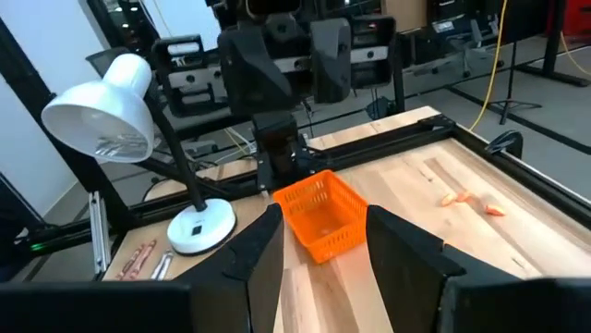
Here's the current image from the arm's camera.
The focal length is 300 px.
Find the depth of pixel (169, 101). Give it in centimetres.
23.6 cm from the camera.
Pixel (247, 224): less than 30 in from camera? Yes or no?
Yes.
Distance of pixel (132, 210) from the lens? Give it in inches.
I'd estimate 25.5 in.
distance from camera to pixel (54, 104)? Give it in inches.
I'd say 13.8 in.
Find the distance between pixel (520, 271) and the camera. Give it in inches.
The camera is 14.1 in from pixel (520, 271).
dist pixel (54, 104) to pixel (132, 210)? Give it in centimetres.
Looks like 35.1 cm.
